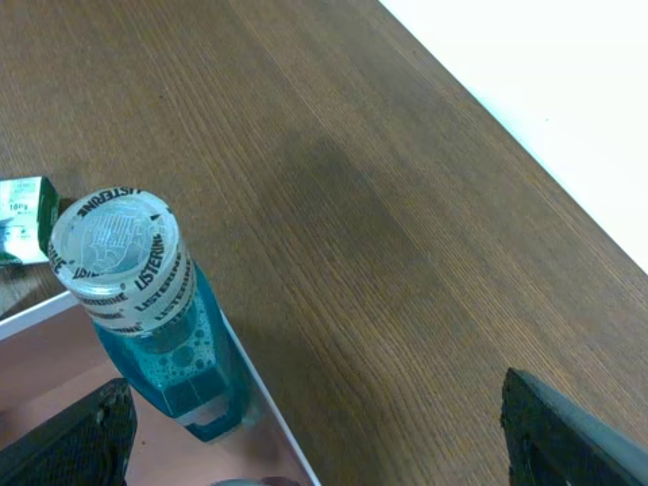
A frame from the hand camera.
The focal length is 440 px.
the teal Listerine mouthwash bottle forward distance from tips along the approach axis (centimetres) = 2
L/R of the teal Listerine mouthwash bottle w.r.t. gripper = left
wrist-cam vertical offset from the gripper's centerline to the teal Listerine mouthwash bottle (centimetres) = up: 2
